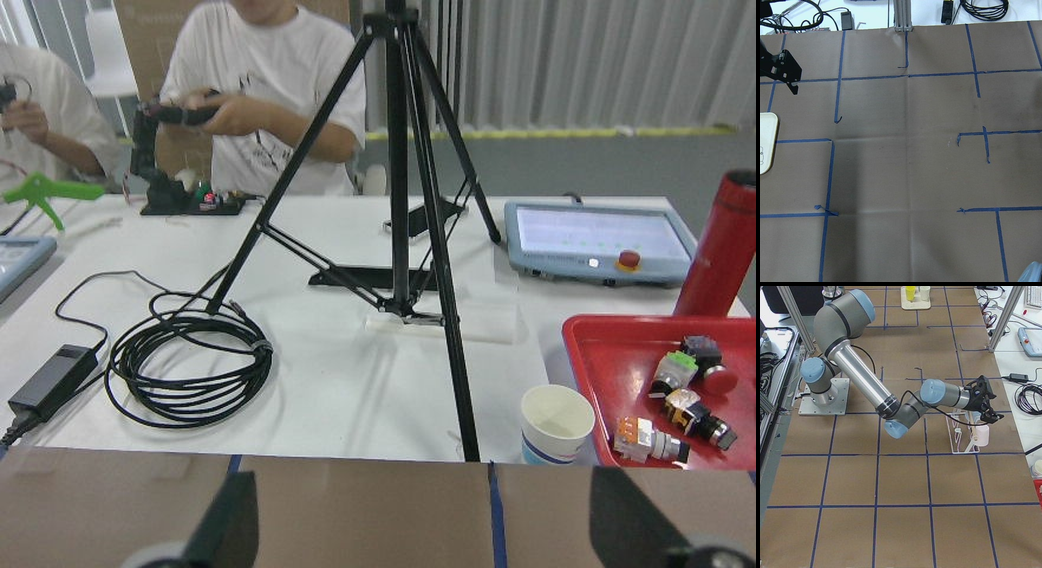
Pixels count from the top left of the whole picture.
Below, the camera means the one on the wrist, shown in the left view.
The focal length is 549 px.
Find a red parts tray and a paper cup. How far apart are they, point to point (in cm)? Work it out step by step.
Red parts tray: pixel (644, 356), depth ≈ 71.0 cm
Paper cup: pixel (557, 427), depth ≈ 53.8 cm
Difference across the image ≈ 17.4 cm
Depth difference = 71.0 - 53.8 = 17.2 cm
Total distance = √(difference across the image² + depth difference²) = √(17.4² + 17.2²) = 24.5 cm
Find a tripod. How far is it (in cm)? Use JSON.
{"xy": [402, 178], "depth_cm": 64.5}
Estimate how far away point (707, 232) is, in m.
0.690
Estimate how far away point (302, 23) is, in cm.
135.7
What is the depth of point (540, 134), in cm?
327.0
